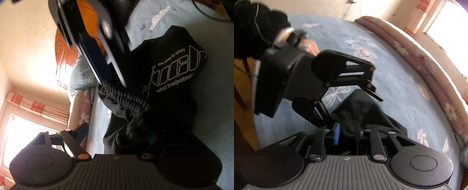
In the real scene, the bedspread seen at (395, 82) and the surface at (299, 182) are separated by five hundred sixty-three millimetres, point to point.
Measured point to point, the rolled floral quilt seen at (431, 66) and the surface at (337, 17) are one thousand six hundred thirty-three millimetres apart.
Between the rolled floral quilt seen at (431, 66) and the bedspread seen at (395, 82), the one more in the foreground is the bedspread.
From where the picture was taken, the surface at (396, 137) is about eighty-three millimetres away.
